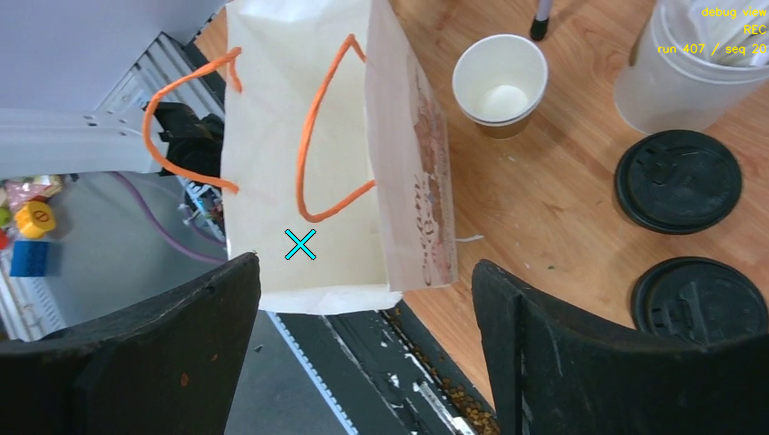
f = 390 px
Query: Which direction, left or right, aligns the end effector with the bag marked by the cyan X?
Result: left
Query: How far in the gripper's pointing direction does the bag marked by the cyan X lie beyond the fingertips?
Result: 7.7 cm
